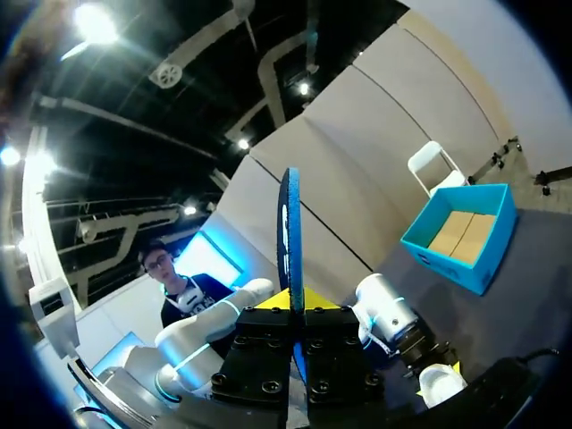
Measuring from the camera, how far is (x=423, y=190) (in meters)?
1.672

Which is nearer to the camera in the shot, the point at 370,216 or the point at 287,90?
the point at 370,216

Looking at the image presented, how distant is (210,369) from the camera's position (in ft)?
0.928

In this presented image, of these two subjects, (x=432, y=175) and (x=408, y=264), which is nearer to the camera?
(x=408, y=264)

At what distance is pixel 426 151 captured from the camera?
4.732 ft

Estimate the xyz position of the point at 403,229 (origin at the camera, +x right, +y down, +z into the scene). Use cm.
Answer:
(113.1, 10.1, 180.3)

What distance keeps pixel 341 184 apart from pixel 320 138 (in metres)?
0.505

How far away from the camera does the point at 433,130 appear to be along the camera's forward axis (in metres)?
1.390

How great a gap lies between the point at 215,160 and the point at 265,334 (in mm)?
5599

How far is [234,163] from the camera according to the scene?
5446 mm

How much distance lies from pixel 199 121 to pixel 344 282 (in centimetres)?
453.6

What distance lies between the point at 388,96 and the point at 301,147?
3.482ft

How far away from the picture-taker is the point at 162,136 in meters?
3.070

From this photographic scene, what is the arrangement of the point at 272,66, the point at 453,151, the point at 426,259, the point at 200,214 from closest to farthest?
the point at 426,259 → the point at 453,151 → the point at 272,66 → the point at 200,214

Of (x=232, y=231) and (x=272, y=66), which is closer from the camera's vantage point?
(x=232, y=231)

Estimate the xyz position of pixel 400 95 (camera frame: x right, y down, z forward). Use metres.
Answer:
(1.021, -1.243, 1.365)

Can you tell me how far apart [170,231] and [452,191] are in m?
6.530

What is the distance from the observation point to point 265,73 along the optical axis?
11.982 ft

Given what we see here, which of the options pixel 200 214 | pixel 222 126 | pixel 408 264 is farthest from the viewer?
pixel 200 214

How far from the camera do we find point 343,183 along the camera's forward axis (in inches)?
67.01

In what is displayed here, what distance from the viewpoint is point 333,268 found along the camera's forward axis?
171.3 centimetres

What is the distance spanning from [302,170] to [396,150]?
98.1 cm

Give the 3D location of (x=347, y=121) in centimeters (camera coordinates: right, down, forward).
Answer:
(48.6, -98.2, 164.6)
